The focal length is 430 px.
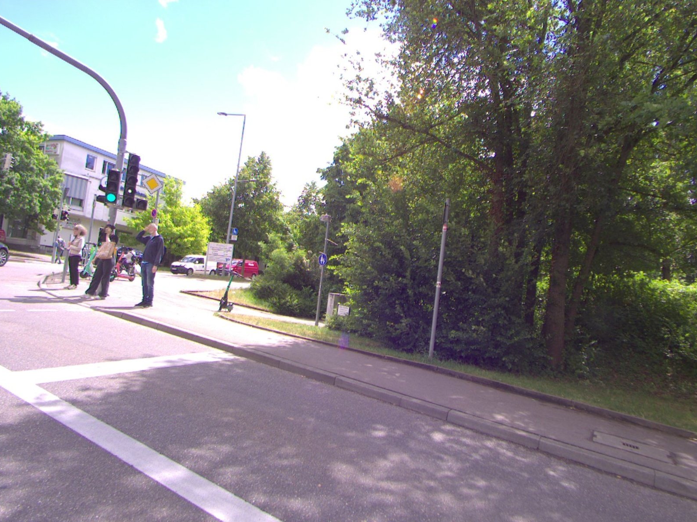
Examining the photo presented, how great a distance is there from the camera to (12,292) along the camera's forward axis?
10210 millimetres

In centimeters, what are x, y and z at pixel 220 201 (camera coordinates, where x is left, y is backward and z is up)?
(817, -2762, 367)

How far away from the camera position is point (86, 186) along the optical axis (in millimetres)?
41017

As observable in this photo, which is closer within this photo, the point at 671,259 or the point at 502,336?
the point at 502,336

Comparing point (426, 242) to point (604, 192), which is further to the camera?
point (426, 242)

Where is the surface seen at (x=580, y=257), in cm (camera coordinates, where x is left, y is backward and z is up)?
(-546, -1008, 8)

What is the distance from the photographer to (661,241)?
9.99 meters

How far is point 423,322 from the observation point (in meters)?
9.16

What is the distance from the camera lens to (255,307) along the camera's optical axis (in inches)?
761

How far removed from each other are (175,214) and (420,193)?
39.2m

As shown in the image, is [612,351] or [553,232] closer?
[553,232]

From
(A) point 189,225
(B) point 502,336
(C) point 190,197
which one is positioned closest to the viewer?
(B) point 502,336

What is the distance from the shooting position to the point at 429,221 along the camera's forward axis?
10176 millimetres

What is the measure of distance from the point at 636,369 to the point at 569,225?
3650mm

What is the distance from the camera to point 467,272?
26.2ft

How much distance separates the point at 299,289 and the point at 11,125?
2627cm

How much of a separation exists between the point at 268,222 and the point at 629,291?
69.8 ft

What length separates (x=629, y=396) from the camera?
25.5ft

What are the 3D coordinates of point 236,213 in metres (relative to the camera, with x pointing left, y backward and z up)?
(7.50, -28.93, 3.02)

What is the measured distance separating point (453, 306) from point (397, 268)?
138cm

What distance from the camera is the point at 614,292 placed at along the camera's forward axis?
12.7 metres

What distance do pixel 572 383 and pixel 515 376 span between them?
63.0 inches

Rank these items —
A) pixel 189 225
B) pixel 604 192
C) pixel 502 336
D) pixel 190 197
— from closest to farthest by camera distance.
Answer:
pixel 604 192, pixel 502 336, pixel 189 225, pixel 190 197
